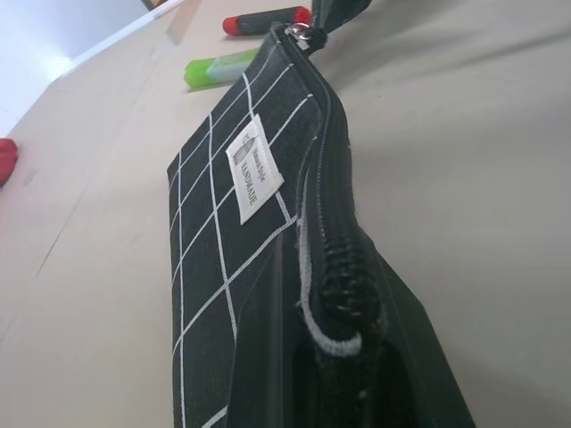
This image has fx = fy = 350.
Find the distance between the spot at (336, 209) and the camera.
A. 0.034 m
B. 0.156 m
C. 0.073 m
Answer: C.
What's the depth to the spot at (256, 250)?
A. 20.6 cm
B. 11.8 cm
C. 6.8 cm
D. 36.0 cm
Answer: B.
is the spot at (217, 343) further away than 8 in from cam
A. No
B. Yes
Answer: A.
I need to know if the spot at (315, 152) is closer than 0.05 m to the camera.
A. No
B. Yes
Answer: A.
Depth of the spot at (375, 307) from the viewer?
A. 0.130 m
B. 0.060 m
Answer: B.
